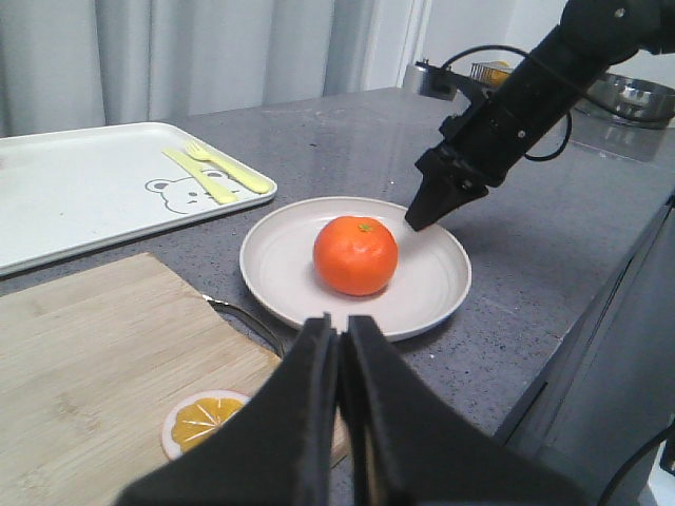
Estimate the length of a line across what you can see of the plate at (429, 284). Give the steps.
Real span: about 19.8 cm
Edge pixels: (241, 251), (471, 281)
Apparent span = sqrt((471 - 241)^2 + (281 - 251)^2) = 232 px
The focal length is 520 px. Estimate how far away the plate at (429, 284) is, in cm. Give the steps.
Depth = focal length * real span / apparent span = 520 * 19.8 / 232 = 44.4 cm
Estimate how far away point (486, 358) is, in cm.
40.4
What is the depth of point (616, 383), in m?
1.064
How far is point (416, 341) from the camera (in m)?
0.410
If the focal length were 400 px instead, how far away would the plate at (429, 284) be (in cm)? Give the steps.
Depth = focal length * real span / apparent span = 400 * 19.8 / 232 = 34.1 cm
